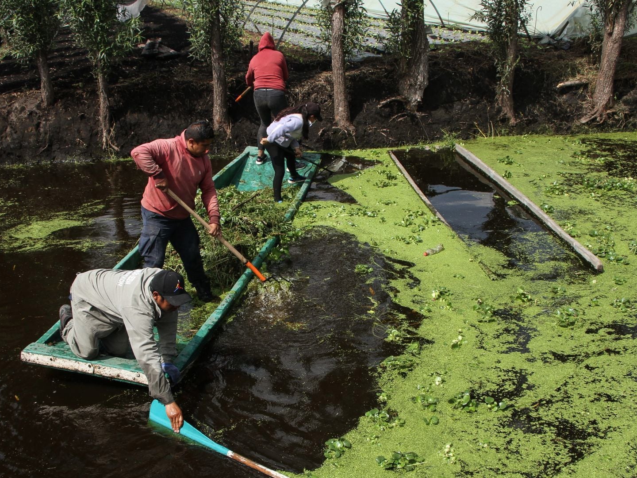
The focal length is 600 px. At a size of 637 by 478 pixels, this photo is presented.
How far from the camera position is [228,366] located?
4.66 m

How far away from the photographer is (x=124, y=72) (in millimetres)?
12183

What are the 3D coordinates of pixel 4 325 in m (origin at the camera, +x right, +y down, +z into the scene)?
(-2.79, 0.77, 5.36)

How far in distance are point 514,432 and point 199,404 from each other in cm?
214

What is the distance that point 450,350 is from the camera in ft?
15.5

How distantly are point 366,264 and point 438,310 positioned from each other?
1157mm

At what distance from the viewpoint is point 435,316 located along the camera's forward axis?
5.21 metres

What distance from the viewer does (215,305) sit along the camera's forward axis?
5536 mm

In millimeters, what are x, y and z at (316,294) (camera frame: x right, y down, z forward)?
(-22, 523, 5704)

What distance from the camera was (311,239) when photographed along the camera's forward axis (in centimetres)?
689

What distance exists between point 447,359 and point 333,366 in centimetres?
87

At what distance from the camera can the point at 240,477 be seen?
3.61 metres

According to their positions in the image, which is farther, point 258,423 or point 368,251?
point 368,251

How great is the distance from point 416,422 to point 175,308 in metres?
1.74

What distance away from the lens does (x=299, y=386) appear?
14.5ft

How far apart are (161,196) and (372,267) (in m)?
2.31

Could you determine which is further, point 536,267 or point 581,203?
point 581,203

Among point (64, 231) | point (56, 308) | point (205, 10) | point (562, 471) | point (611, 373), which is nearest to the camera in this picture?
point (562, 471)

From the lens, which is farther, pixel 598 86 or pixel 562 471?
pixel 598 86

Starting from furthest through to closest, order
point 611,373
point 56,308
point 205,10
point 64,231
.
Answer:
point 205,10, point 64,231, point 56,308, point 611,373

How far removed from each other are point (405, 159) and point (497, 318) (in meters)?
5.91

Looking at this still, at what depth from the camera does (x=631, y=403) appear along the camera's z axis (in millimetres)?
4009

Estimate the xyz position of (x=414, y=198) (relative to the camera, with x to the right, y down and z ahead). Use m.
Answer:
(1.33, -0.57, 8.32)
